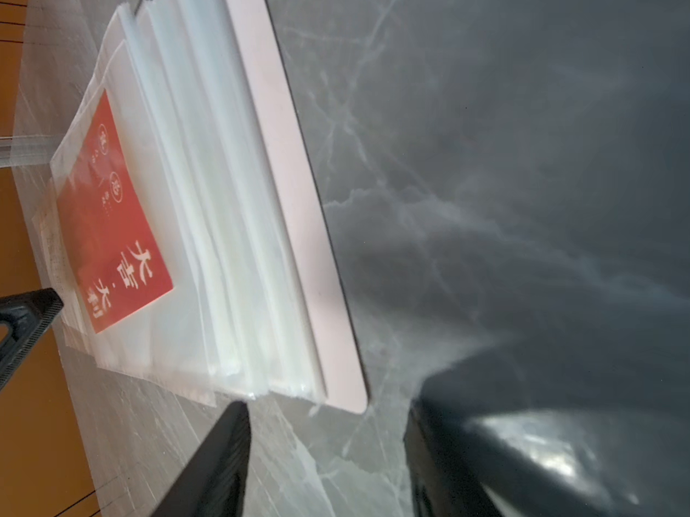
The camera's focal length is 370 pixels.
How far is it, along the gripper's heading, from the fingertips to the red card seen at [108, 238]? No need to be exact. -> Approximately 12 cm.
distance left right from fingers to the red card seen at [108, 238]? No need to be exact. -> 13 cm left or so.
